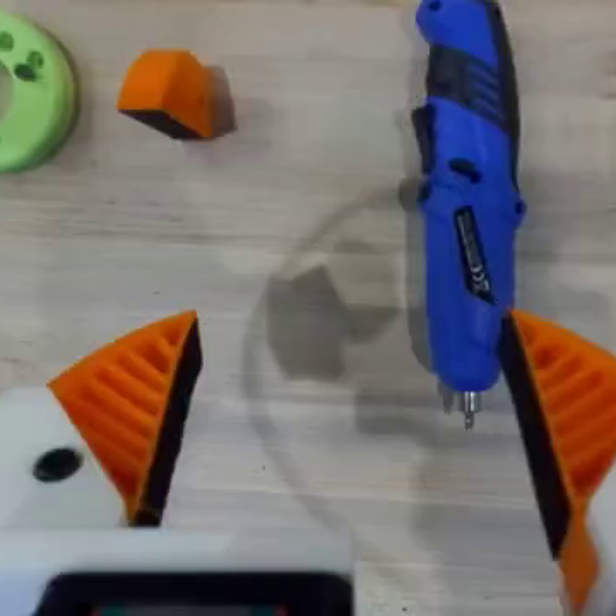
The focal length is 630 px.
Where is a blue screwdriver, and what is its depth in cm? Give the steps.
Pixel: (467, 113)
Endpoints: (423, 216), (524, 210)
Size in pixels = sqrt((524 - 423)^2 + (216 - 210)^2) = 101 px
Actual size: about 5.3 cm
Distance = focal length * actual size / size in pixels = 630 * 5.3 / 101 = 33.1 cm
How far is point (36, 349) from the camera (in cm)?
37.1
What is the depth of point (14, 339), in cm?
37.1
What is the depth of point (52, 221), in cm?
36.3
